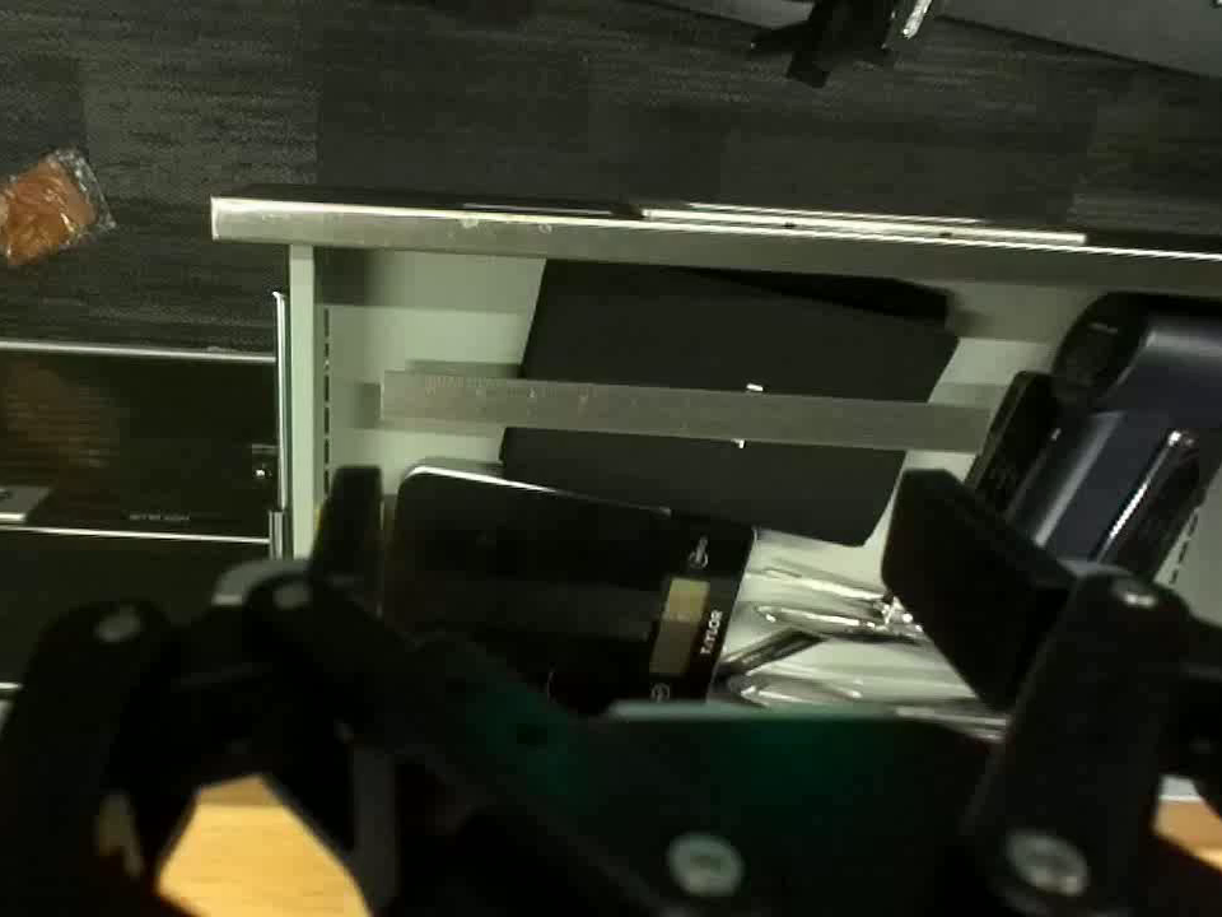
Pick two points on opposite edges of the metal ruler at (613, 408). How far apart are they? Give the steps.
Physical size ~ 31.7 cm
Endpoints: (382, 394), (986, 431)
Size in pixels = sqrt((986 - 382)**2 + (431 - 394)**2) = 605 px
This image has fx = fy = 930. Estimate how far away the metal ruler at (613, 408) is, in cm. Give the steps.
Depth = focal length * physical size / size in pixels = 930 * 31.7 / 605 = 48.7 cm
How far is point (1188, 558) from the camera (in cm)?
56.4
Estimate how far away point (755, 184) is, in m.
1.280
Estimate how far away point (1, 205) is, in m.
1.240
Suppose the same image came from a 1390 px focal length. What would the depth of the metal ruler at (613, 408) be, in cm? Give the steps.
Depth = focal length * physical size / size in pixels = 1390 * 31.7 / 605 = 72.8 cm
